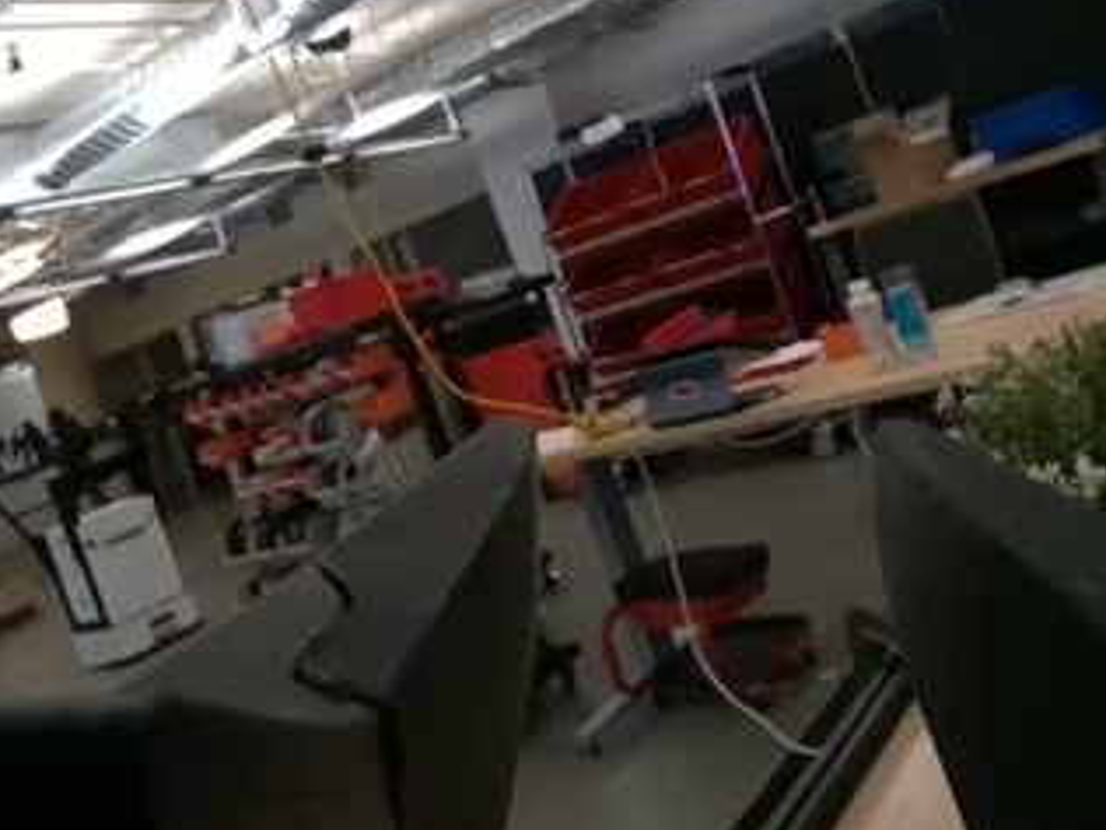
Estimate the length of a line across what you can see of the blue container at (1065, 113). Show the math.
True span ≈ 53.7 cm
Edge pixels: (977, 143), (1103, 101)
Span in the image = sqrt((1103 - 977)^2 + (143 - 101)^2) = 133 px
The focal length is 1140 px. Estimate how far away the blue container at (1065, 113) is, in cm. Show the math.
Distance = focal length * true span / span in the image = 1140 * 53.7 / 133 = 460.3 cm
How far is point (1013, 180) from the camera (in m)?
4.827
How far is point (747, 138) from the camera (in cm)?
535.5
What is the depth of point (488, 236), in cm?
541.7
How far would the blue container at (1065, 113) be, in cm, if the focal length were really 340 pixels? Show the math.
Distance = focal length * true span / span in the image = 340 * 53.7 / 133 = 137.3 cm
